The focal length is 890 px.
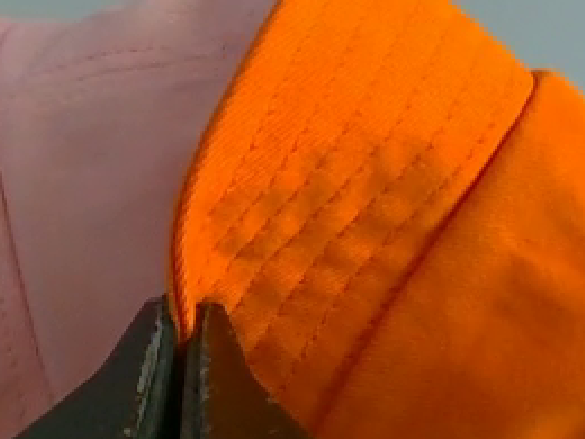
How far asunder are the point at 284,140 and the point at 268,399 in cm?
7.1

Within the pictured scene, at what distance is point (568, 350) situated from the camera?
0.168 meters

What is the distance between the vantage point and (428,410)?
0.539 feet

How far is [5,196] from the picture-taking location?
0.170 m

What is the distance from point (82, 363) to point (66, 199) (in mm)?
32

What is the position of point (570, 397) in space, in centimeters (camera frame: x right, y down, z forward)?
(5.0, 3.2, 16.5)

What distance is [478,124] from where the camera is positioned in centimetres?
17.6

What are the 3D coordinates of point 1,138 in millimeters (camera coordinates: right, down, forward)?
(-59, -16, 175)

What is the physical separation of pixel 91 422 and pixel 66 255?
7.9cm

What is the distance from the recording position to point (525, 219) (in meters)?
0.174

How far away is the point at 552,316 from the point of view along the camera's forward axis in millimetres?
170

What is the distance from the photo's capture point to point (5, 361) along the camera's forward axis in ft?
0.523

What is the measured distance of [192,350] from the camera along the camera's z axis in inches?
4.66

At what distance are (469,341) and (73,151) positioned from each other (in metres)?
0.084

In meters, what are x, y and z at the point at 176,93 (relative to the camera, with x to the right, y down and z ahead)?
(-0.023, -0.025, 0.175)

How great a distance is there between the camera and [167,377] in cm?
11.2
